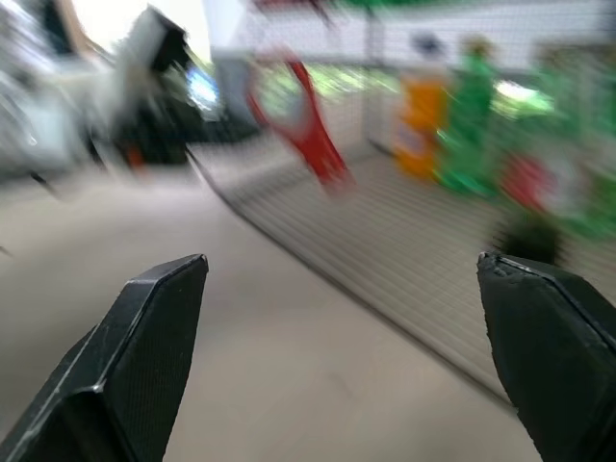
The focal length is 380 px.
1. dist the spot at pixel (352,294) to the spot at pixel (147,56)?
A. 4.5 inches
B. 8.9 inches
B
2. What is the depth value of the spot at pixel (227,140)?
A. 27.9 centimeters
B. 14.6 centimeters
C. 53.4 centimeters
A
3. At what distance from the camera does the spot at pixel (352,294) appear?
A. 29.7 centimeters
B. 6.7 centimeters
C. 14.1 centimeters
A
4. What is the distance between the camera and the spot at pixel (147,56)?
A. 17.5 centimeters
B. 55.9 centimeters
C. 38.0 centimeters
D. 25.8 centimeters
D
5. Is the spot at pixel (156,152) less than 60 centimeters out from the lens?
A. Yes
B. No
A
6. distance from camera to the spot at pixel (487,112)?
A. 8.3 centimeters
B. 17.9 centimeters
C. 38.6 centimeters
C
